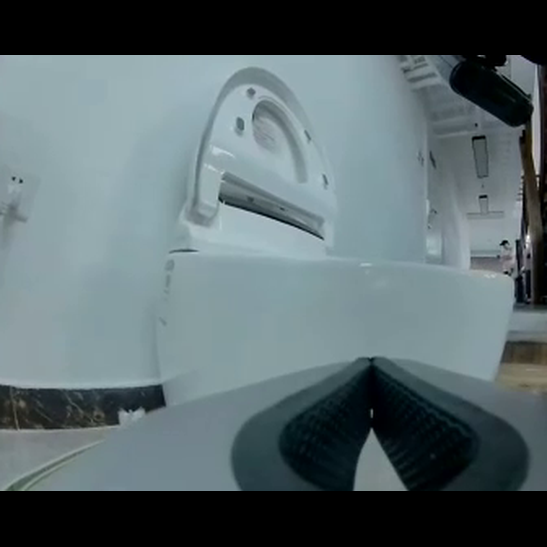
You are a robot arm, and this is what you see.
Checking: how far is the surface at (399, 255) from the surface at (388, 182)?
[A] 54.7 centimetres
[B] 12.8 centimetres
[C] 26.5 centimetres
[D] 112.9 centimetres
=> A
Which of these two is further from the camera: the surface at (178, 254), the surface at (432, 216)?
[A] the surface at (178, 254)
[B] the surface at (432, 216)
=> B
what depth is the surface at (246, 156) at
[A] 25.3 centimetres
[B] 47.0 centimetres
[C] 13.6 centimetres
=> B
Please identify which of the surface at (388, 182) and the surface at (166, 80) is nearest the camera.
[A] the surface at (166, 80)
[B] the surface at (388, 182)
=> A
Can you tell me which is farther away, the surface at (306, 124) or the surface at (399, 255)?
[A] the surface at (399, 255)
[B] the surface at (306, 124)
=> A
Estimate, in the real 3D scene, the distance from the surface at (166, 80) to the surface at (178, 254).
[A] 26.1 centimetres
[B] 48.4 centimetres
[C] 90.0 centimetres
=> B
